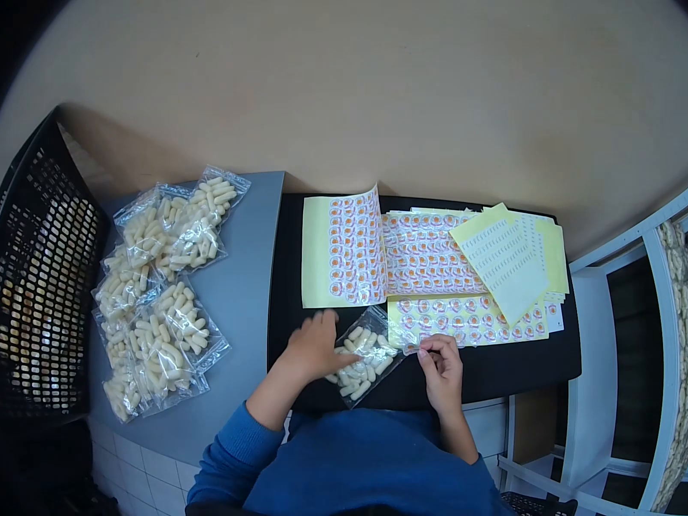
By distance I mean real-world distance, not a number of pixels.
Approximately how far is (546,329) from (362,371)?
37.2 centimetres

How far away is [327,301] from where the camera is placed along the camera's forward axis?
426mm

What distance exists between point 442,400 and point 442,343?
0.264 ft

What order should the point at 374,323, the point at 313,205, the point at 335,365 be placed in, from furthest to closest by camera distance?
the point at 313,205, the point at 374,323, the point at 335,365

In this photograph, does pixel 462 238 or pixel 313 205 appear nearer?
pixel 462 238

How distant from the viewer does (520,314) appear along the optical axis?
0.405 metres

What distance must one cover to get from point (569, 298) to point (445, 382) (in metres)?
0.389

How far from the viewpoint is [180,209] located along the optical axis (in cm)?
40.1

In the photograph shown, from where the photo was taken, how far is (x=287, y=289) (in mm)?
409

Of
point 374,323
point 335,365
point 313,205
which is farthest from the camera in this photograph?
point 313,205

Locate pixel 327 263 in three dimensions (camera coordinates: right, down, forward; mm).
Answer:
(-28, 9, 449)

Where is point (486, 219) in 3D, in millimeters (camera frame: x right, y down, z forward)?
(277, -80, 463)

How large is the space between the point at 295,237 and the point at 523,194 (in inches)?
20.65

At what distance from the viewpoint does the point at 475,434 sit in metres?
1.028

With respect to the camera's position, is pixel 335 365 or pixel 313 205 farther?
pixel 313 205

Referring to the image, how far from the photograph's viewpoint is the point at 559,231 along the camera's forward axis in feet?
1.528

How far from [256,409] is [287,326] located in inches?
5.93

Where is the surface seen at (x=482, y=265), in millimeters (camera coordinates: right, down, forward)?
(249, 11, 431)

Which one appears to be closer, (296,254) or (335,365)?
(335,365)

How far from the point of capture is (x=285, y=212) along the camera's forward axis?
43.8 cm

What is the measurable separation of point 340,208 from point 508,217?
34.5 cm

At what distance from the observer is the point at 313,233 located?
18.42 inches

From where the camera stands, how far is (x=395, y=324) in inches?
16.13
